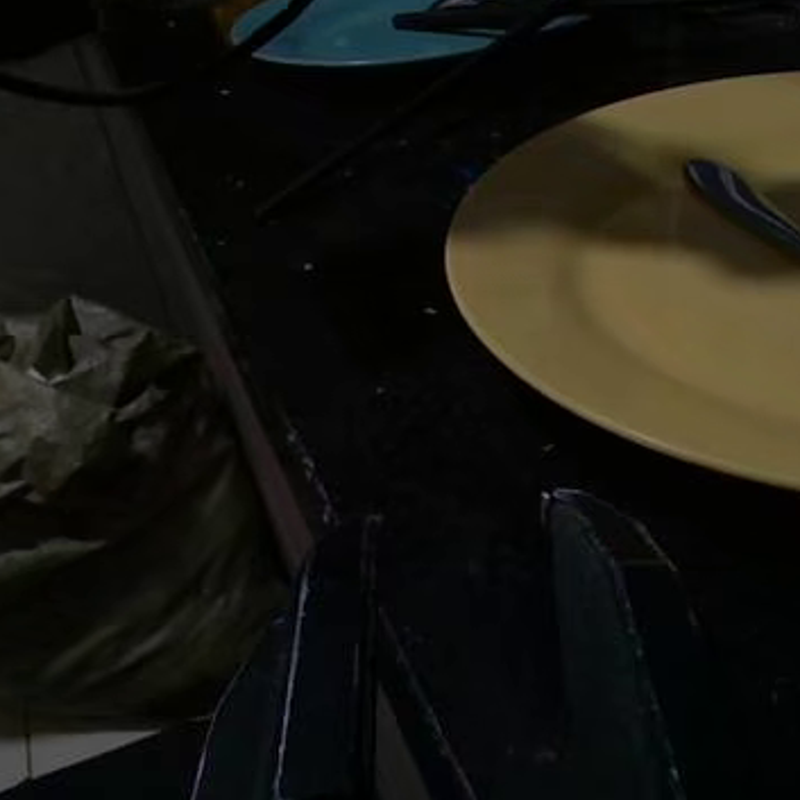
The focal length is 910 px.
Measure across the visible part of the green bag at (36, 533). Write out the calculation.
Physical size ~ 48.8 cm
Opposite edges: (0, 315), (66, 713)
Size in pixels = sqrt((66 - 0)**2 + (713 - 315)**2) = 403 px
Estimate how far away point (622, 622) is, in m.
0.079
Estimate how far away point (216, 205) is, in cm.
35.7
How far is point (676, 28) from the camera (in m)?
0.436
